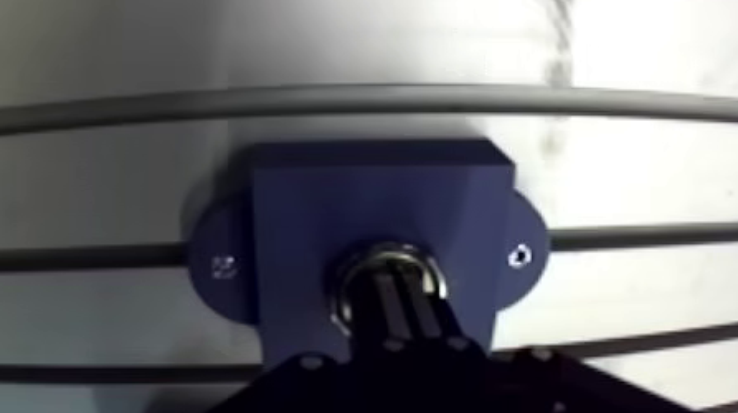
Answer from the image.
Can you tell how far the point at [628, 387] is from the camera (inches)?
4.8 inches
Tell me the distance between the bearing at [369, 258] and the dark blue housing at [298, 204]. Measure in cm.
2.5 centimeters
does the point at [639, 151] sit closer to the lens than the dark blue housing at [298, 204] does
no
